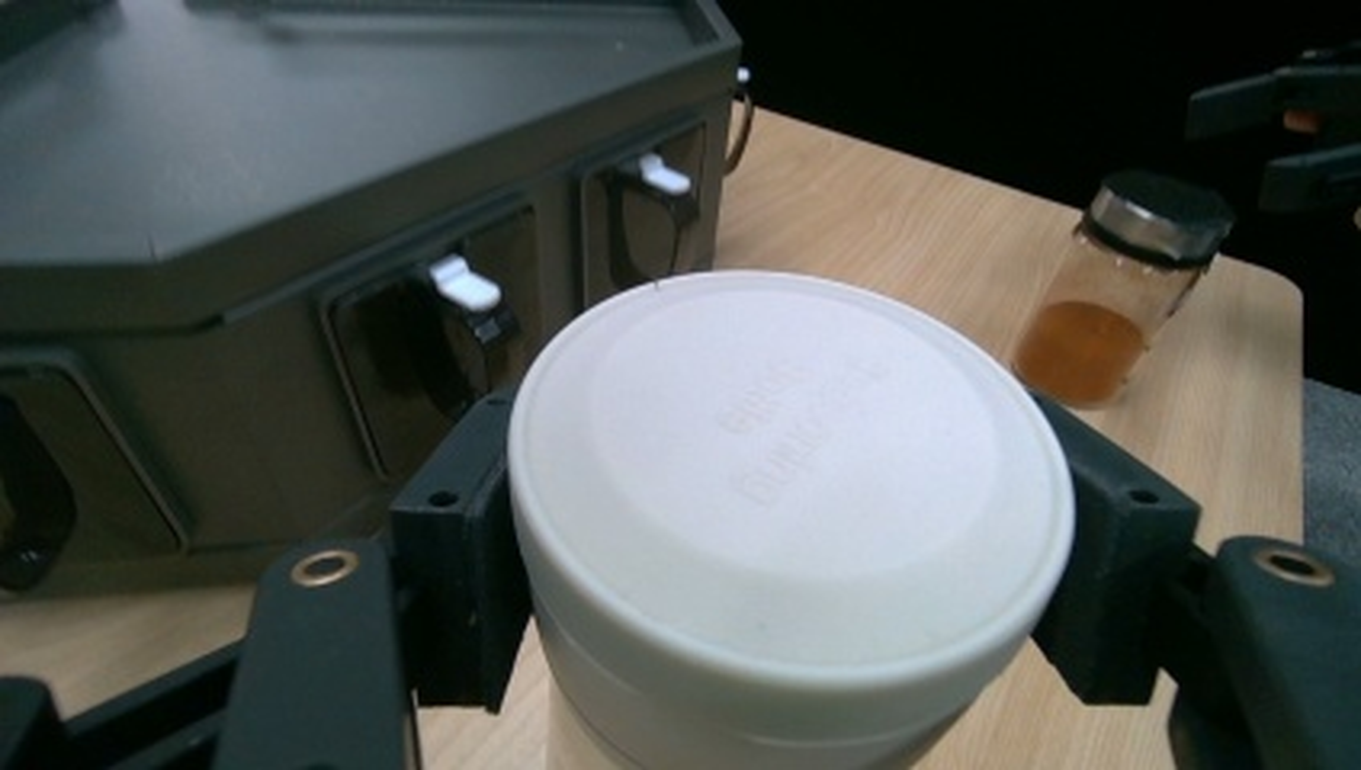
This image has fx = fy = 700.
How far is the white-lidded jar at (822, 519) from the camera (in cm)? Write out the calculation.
Actual size ≈ 5.6 cm
Edge pixels: (515, 519), (1073, 519)
Apparent size = 1073 - 515 = 558 px
Distance from the camera = focal length * actual size / apparent size = 700 * 5.6 / 558 = 7.0 cm
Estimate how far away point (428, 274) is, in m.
0.222
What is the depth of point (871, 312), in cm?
9.2
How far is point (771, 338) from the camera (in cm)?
8.7
